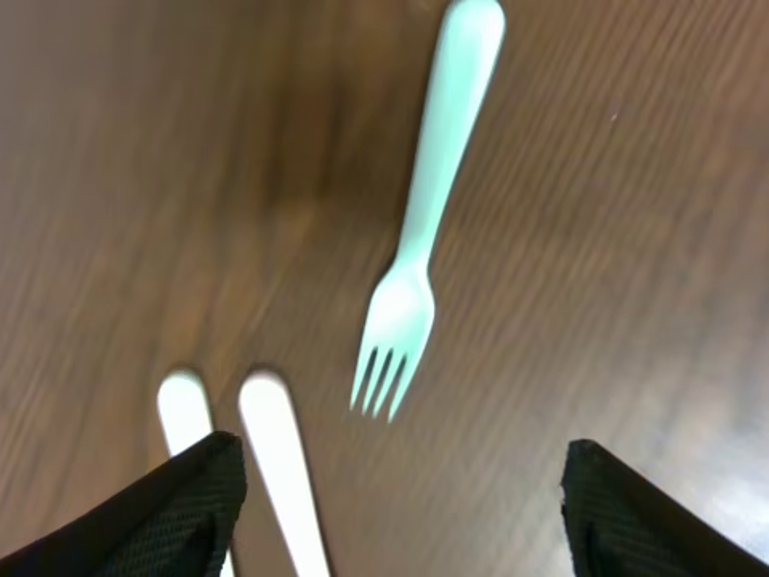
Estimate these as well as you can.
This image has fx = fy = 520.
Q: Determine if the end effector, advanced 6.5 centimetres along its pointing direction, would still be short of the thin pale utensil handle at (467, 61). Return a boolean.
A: True
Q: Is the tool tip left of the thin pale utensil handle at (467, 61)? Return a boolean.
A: True
